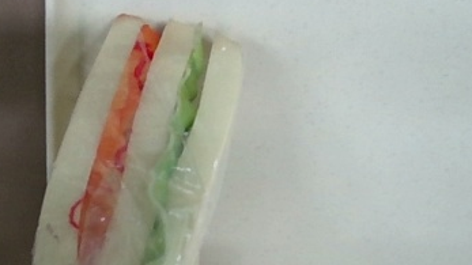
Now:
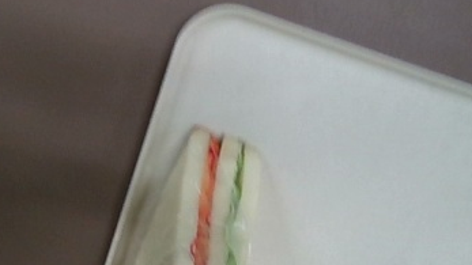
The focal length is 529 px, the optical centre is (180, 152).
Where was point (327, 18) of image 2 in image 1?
out of view
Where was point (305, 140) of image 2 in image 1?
out of view
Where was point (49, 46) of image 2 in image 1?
out of view
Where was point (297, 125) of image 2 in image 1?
out of view
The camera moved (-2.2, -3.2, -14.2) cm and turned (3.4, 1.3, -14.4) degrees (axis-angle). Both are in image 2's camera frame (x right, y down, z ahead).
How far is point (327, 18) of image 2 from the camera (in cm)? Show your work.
In image 1: out of view, so can't triangulate
Depth by eye: about 32.7 cm
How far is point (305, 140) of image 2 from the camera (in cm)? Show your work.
In image 1: out of view, so can't triangulate
Depth by eye: about 34.5 cm
